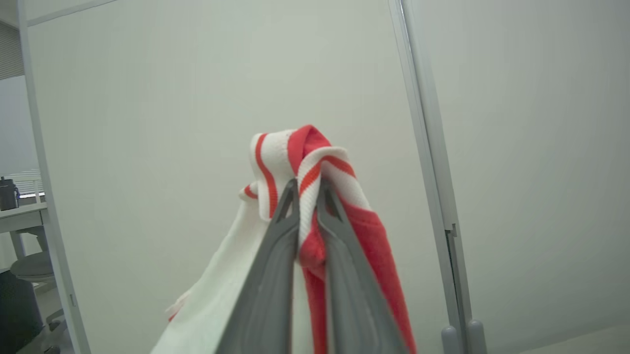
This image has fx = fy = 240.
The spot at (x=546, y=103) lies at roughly 585 mm from the camera.
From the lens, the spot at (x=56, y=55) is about 612 mm away.
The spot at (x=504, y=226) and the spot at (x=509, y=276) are 133 mm apart.
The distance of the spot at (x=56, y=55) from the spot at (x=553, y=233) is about 1397 mm.
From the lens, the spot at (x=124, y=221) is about 613 mm away.
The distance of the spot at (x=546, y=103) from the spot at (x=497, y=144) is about 168 mm.
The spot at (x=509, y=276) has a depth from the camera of 599 mm.
